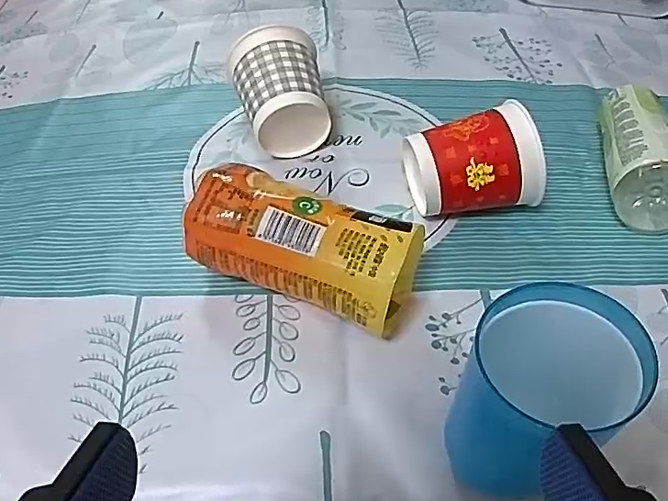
1. If the robot picked up the orange juice carton at (303, 249) and carried it to the blue plastic cup at (551, 386), would that object end up farther from the camera or closer to it than where it started?
a) farther
b) closer
b) closer
2. Suppose the red paper cup at (473, 172) doesn't move. Would the blue plastic cup at (551, 386) have to travel farther from the camera or closer to the camera to reach it?
a) closer
b) farther
b) farther
3. If the orange juice carton at (303, 249) were slid to the grey checked paper cup at (277, 90), which way would it move in the image, down or up?
a) up
b) down
a) up
